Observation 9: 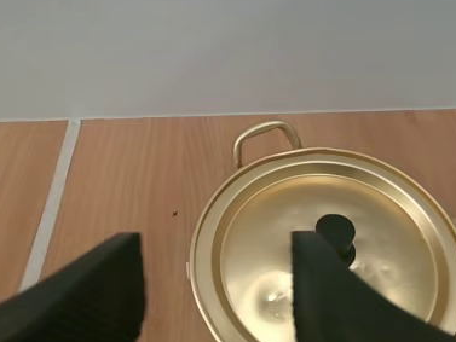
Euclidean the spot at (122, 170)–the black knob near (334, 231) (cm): 23.2
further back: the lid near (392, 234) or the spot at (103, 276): lid near (392, 234)
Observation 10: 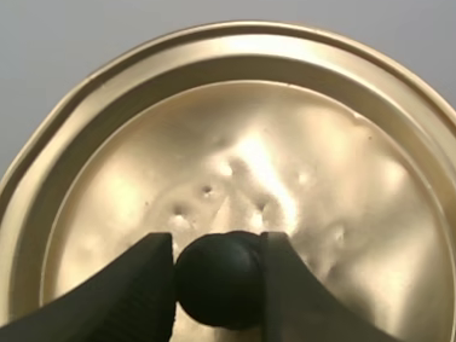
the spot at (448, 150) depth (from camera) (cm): 13.5
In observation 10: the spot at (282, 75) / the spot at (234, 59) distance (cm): 1.6
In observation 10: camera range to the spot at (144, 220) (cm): 15.8
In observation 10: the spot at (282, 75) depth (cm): 15.4
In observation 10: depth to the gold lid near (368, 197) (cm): 14.6
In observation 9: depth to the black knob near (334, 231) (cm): 27.1
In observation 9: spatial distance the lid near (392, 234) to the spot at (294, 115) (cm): 20.2
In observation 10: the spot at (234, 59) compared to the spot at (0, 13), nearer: spot at (234, 59)
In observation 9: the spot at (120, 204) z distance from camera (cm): 41.4
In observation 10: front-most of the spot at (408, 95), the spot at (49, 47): spot at (408, 95)
